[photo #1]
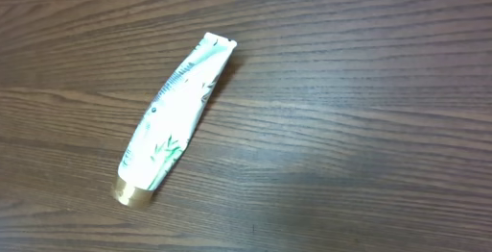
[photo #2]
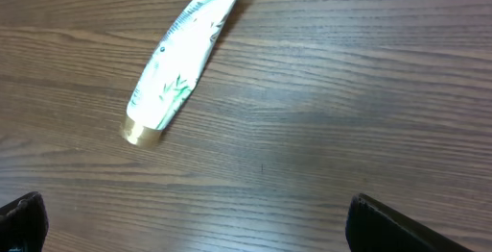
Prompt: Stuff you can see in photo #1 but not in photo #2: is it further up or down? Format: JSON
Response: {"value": "up"}

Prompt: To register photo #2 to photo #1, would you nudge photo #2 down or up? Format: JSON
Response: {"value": "down"}

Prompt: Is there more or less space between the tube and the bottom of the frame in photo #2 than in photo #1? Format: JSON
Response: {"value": "more"}

